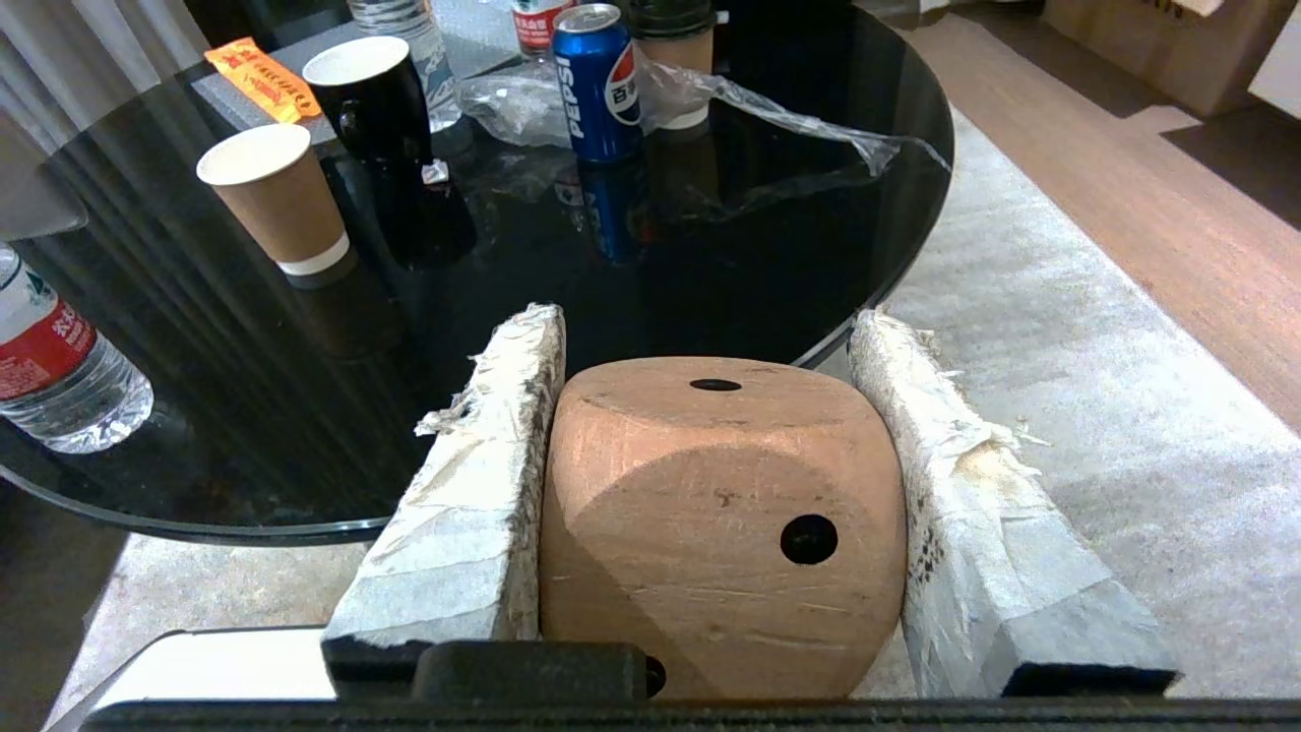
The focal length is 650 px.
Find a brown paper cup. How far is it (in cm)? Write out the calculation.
Pixel: (259, 169)
Edges: (247, 229), (319, 165)
Apparent span = sqrt((319 - 247)^2 + (229 - 165)^2) = 96 px
Real span: about 7.1 cm
Depth = focal length * real span / apparent span = 650 * 7.1 / 96 = 48.1 cm
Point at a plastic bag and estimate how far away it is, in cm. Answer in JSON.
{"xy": [508, 98], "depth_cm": 60.0}
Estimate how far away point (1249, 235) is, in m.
1.06
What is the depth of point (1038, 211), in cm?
114.2
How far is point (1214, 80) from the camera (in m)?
1.24
